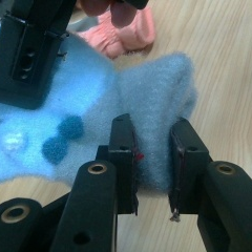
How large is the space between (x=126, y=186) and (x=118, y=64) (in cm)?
26.8

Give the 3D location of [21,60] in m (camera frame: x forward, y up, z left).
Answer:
(0.093, 0.027, 0.043)

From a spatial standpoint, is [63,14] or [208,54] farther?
[208,54]

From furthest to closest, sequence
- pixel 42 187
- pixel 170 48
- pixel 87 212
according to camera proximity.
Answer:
pixel 170 48 → pixel 42 187 → pixel 87 212

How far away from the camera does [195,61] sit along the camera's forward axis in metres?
0.28

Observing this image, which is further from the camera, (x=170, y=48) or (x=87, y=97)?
(x=170, y=48)

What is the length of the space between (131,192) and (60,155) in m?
0.04

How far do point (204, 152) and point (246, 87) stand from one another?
205 millimetres

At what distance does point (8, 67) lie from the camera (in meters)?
0.10

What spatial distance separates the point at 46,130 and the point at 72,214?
75mm

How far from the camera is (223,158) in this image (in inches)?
8.52

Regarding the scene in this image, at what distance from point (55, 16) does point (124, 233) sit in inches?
7.67

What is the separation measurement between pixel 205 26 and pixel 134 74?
0.24 m

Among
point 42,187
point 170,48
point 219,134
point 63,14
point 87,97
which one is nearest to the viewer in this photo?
point 63,14

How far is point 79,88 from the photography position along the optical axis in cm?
11.7

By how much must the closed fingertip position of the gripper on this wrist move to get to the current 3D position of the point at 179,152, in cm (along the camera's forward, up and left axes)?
(-3.8, -0.1, -0.7)

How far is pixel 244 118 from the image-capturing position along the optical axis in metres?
0.23

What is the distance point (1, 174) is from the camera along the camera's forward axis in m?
0.12

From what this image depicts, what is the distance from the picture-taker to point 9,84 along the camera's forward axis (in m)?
0.10

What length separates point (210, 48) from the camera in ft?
0.92

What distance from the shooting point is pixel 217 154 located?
0.22 m

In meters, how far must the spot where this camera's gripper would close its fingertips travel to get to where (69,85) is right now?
0.05

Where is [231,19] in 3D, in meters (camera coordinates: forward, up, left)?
(0.289, 0.136, -0.135)

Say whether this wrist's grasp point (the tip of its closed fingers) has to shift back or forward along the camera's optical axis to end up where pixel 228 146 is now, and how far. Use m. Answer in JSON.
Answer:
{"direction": "forward", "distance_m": 0.106}

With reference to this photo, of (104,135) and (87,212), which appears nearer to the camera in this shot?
(87,212)

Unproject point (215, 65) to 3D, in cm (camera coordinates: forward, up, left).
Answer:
(26.6, 7.1, -10.5)

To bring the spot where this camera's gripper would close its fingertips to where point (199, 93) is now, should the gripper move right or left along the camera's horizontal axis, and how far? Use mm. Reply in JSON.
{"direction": "right", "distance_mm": 73}
